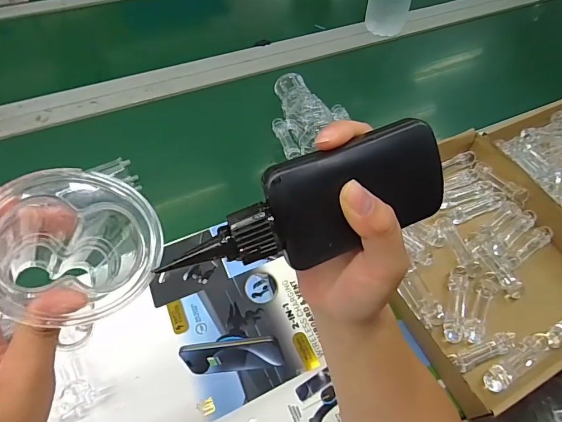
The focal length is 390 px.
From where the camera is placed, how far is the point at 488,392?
0.437m

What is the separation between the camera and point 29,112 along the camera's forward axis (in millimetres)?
666

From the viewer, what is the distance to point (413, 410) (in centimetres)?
30.3

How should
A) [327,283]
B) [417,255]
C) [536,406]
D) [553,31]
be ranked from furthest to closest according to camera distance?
1. [553,31]
2. [536,406]
3. [417,255]
4. [327,283]

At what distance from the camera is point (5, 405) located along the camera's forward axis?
18.4cm

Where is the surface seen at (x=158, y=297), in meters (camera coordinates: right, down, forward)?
(-0.149, 0.102, 0.491)

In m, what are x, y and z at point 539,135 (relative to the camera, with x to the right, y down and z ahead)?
(0.433, -0.128, 0.618)

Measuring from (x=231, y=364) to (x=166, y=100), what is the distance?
0.475 m

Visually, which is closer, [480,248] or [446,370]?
[446,370]

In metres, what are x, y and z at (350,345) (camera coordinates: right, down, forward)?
(0.047, 0.087, 0.263)

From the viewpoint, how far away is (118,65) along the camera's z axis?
1.585m

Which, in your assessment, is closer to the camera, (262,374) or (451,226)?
(262,374)

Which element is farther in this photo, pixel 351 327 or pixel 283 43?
pixel 283 43

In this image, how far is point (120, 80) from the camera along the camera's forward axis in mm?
719

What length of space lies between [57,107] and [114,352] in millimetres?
458

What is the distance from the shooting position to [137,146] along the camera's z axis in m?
0.659

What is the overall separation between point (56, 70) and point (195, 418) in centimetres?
146.6

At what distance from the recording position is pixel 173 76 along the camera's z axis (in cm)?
73.0

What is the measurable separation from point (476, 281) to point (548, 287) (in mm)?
116

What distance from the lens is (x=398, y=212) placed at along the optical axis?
195 mm

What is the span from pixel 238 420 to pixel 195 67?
0.613 m

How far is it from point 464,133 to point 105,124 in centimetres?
60.2

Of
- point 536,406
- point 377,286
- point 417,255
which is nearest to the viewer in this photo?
point 377,286
